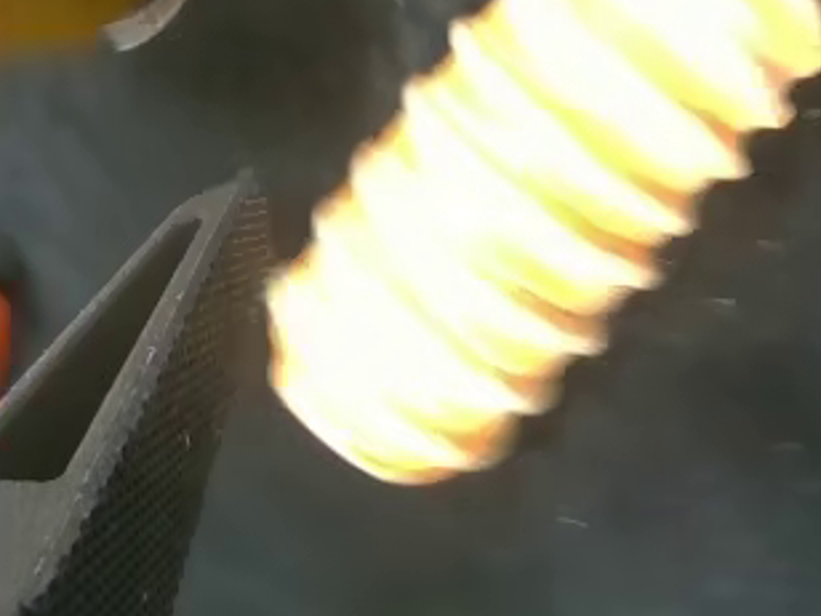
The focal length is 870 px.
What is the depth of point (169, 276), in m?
0.105
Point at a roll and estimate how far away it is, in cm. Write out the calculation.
Location: (553, 166)
Endpoints: (429, 72), (657, 261)
Apparent size = sqrt((657 - 429)^2 + (261 - 72)^2) = 296 px
Physical size ≈ 6.0 cm
Distance from the camera = focal length * physical size / apparent size = 870 * 6.0 / 296 = 17.6 cm
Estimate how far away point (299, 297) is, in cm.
19.0
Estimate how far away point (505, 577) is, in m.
0.230
